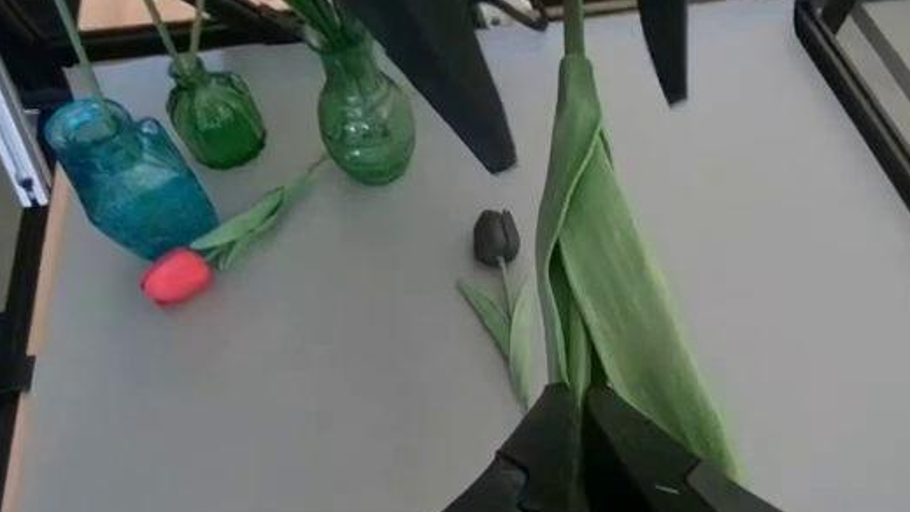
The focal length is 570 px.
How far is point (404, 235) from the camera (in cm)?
46.1
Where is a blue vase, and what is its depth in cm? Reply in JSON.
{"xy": [146, 202], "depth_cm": 36.8}
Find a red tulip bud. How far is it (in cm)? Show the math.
Position in the image: (176, 277)
Opposite edges: (162, 257), (188, 297)
Size in pixels = √((188 - 162)² + (297 - 257)²) = 48 px
Actual size ≈ 3.3 cm
Distance from the camera = focal length × actual size / size in pixels = 570 × 3.3 / 48 = 39.2 cm
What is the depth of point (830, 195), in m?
0.501
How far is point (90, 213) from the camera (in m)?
0.359
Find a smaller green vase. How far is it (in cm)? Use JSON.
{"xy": [211, 109], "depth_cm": 44.6}
